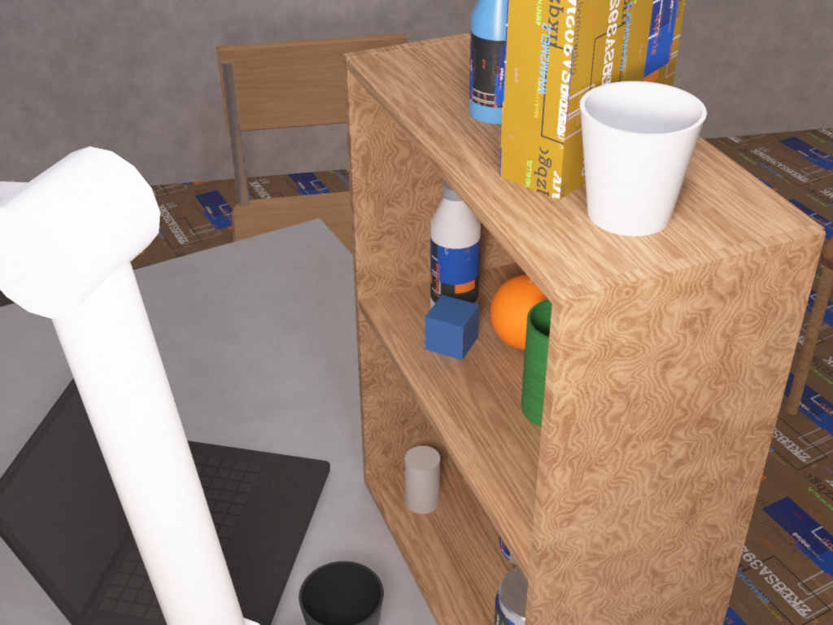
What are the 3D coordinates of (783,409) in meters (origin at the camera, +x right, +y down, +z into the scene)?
(0.908, 0.240, 2.631)

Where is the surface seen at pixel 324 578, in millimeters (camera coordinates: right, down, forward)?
(-100, 288, 1156)

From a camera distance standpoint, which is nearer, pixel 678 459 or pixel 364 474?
pixel 678 459

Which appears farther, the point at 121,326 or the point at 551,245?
the point at 551,245

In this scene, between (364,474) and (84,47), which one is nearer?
(364,474)

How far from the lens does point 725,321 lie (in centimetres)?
79.1

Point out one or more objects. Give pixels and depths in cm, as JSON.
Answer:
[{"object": "block", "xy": [451, 327], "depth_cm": 110.4}, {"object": "cylinder", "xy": [422, 479], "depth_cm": 130.3}]

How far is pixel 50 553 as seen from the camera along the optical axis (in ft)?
3.877

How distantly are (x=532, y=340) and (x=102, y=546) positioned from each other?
1.984 feet

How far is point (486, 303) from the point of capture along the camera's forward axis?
1.204 meters

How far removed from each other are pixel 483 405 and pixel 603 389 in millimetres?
295

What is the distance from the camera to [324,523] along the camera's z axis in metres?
1.341

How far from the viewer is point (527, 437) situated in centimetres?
102.8

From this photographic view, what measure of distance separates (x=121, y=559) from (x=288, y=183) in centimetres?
238.6

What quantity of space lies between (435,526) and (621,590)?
1.350 ft

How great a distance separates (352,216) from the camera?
115.1 centimetres

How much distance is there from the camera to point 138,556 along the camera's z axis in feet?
4.212

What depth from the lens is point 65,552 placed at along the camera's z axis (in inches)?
47.40
